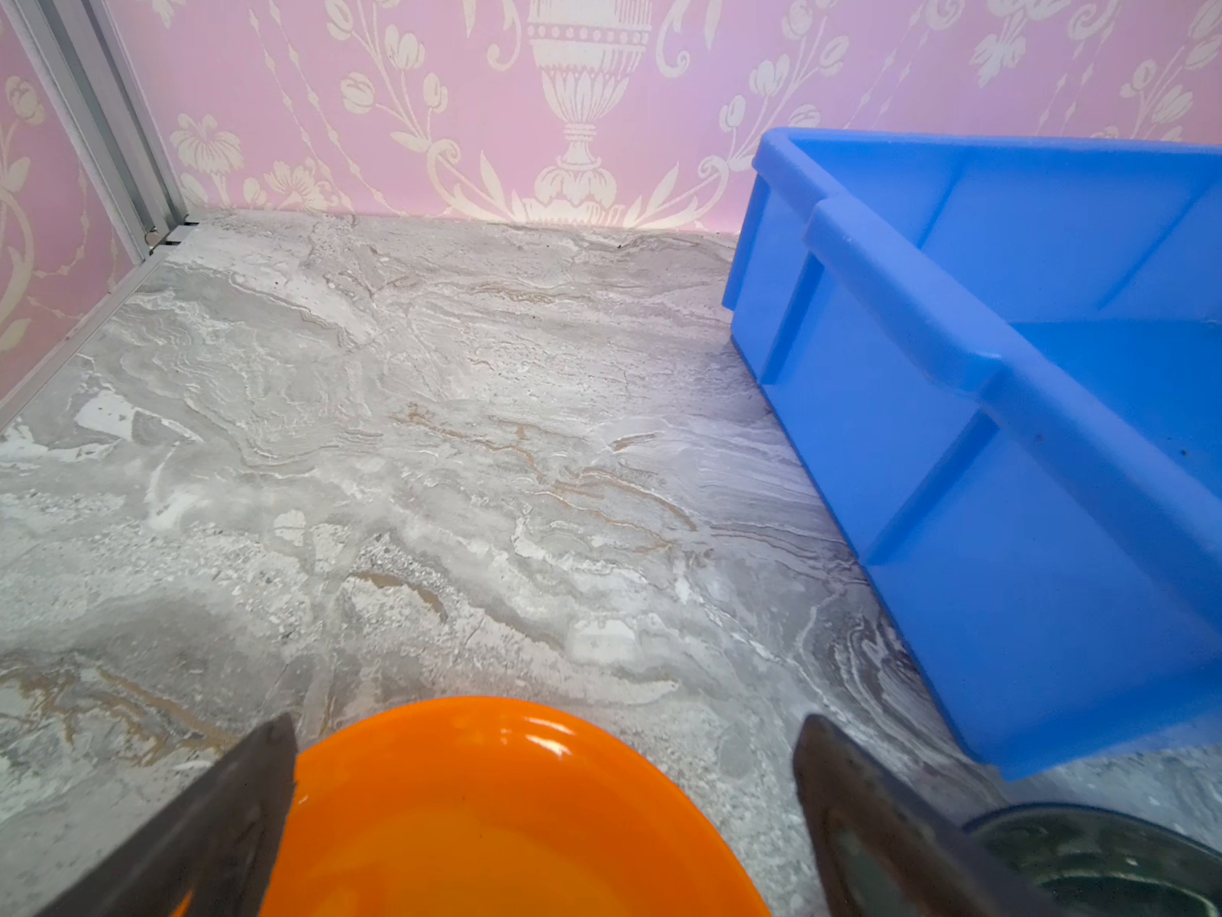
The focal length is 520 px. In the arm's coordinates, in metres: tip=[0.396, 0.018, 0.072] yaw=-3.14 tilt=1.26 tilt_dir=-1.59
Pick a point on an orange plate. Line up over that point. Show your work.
Orange plate: at (490, 818)
Going straight down, the gripper lands at: (529, 814)
Error right in the picture ≈ -0.009 m
Error up in the picture ≈ -0.001 m
Picture right, in the arm's axes = (cos(yaw), sin(yaw)) = (cos(-3.14), sin(-3.14)) = (-1.000, -0.002)
Picture up, in the arm's axes = (-sin(yaw), cos(yaw)) = (0.002, -1.000)
Move = error right * picture right + error up * picture up = -0.009 * (-1.000, -0.002) + (-0.001) * (0.002, -1.000) = (0.009, 0.001) m
Goal = tip + move = (0.396, 0.018) + (0.009, 0.001) = (0.405, 0.019) m
Distance to move = sqrt(0.009^2 + 0.001^2) = 0.009 m
Lined up already (within 0.02 m)? 0.009 < 0.02, so yes
